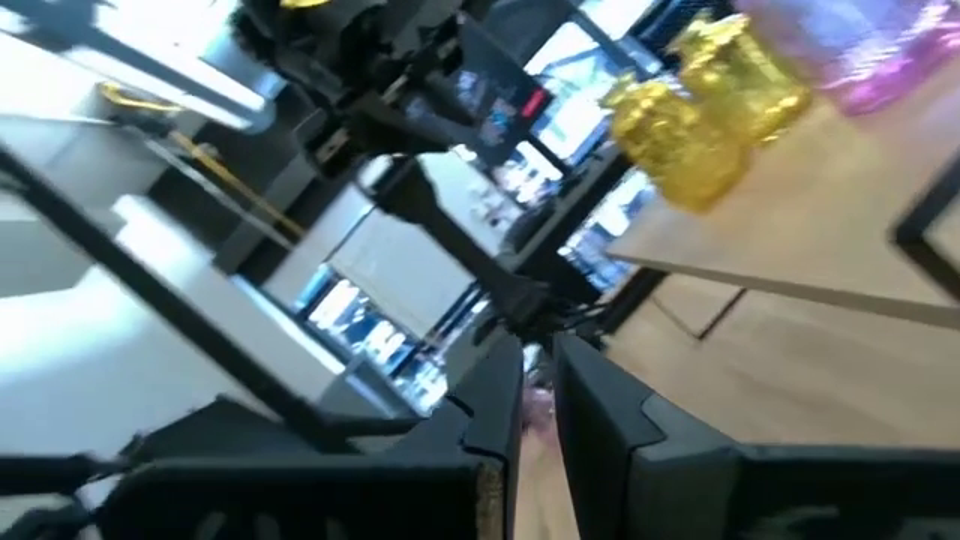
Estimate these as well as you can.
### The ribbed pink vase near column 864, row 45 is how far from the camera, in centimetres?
23.9

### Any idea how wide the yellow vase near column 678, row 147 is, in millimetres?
57

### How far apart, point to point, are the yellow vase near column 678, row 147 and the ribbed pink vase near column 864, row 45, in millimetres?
121

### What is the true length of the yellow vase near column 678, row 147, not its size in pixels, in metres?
0.110

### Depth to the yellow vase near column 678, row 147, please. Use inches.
13.6

